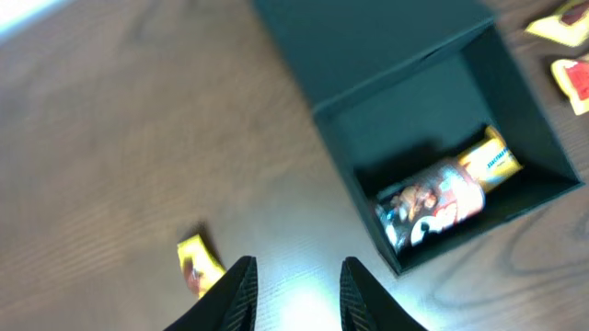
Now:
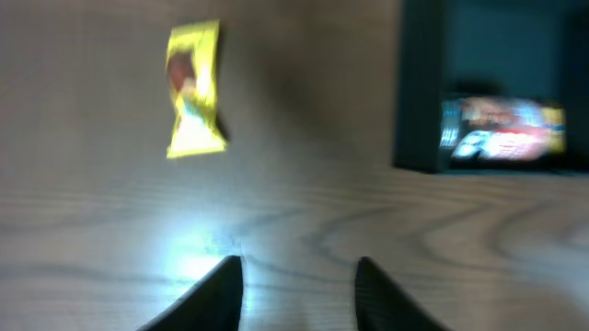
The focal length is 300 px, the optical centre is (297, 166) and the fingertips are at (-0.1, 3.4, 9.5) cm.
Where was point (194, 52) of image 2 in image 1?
[193, 260]
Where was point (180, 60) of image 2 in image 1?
[187, 267]
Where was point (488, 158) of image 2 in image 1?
[440, 230]
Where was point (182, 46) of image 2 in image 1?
[185, 257]
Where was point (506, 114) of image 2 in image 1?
[434, 192]
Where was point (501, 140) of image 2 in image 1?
[439, 216]
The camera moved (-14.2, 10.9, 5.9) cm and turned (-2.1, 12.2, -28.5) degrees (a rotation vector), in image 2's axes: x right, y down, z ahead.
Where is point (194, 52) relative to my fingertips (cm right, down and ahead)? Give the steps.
Match in image 1: (193, 260)
Lens distortion: small
With the camera's turn undone = (193, 260) rotated by (2.1, -12.2, 28.5) degrees = (83, 175)
Disparity in y = 175 - 52 = 123 px
Pixels from centre = 175 - 166 = 9 px
Depth = (focal length * move down - pixels from centre * move ahead) / disparity = (300 * 10.9 - 9 * 5.9) / 123 = (3270 - 53.1) / 123 = 3216.9 / 123 = 26.2 cm
Right of the camera = (x - centre x) * depth / focal length = (194 - 297) * 26.2 / 300 = -9.0 cm
Down from the camera = (y - centre y) * depth / focal length = (52 - 166) * 26.2 / 300 = -10.0 cm
Offset = (right, down, depth) - fingertips = (-9.0, -10.0, 26.2) - (-0.1, 3.4, 9.5) = (-8.9, -13.4, 16.7) cm
Between the fingers? no
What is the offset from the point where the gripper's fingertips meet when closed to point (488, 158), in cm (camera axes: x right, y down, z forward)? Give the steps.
Match in image 1: (440, 230)
Lens distortion: small
With the camera's turn undone = (440, 230) rotated by (2.1, -12.2, 28.5) degrees = (329, 257)
Disparity in x = 329 - 488 = -159 px
Pixels from centre = 329 - 297 = 32 px
Depth = (focal length * move right - pixels from centre * move ahead) / disparity = (300 * (-14.2) - 32 * 5.9) / (-159) = (-4260 - 188.8) / (-159) = -4448.8 / (-159) = 28.0 cm
Right of the camera ~ 18.0 cm
Down from the camera ~ -0.7 cm
Offset = (right, down, depth) - fingertips = (18.0, -0.7, 28.0) - (-0.1, 3.4, 9.5) = (18.1, -4.1, 18.5) cm
Between the fingers? no
